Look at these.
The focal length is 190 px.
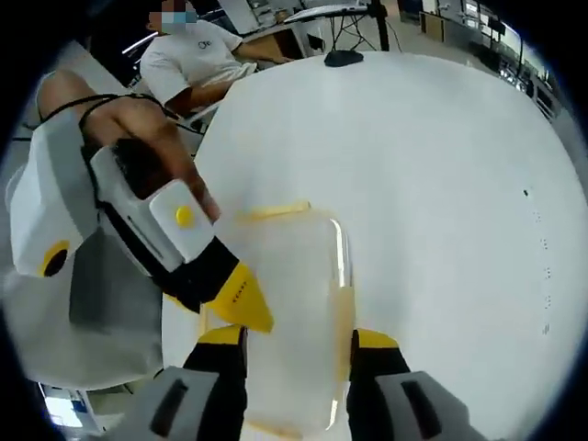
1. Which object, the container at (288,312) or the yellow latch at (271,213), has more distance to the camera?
the yellow latch
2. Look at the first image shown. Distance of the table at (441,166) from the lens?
18.6 cm
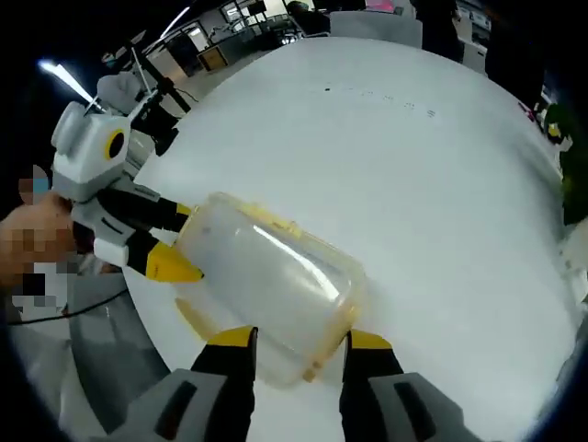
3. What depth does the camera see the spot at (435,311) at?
14.3 cm
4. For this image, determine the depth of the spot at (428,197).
18.3 cm
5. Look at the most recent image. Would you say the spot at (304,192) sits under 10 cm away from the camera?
nope
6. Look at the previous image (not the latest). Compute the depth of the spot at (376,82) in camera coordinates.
26.9 cm
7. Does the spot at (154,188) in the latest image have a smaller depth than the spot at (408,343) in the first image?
nope
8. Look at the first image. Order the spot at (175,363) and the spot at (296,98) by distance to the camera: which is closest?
the spot at (175,363)
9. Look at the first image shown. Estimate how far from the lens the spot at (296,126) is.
27.7 cm
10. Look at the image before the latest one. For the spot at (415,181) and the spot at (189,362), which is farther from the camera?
the spot at (415,181)
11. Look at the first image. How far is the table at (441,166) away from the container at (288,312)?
25.9 cm
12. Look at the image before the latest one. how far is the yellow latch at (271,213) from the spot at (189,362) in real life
19.3 cm
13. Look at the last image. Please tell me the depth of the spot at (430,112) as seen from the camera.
22.0 cm
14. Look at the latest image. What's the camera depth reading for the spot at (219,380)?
5.1 cm
